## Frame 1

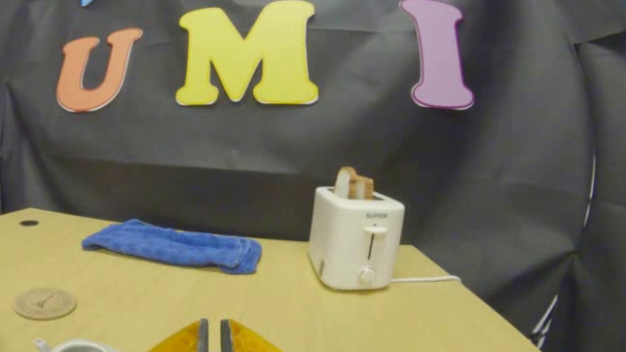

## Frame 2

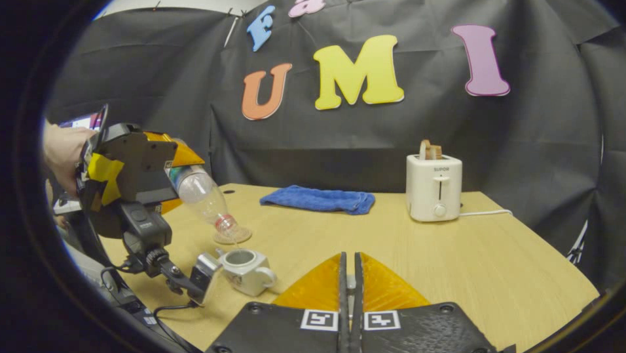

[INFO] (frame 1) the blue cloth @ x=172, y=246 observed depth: 53.7 cm
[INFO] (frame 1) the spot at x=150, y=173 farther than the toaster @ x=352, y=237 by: 23.2 cm
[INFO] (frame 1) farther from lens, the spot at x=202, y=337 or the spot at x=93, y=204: The spot at x=93, y=204
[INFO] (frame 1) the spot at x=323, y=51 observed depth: 65.9 cm
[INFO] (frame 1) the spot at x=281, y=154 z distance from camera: 67.8 cm
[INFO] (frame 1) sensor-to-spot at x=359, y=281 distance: 46.2 cm
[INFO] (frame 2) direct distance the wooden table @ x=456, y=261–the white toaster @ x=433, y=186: 20.2 cm
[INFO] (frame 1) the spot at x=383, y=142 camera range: 65.3 cm
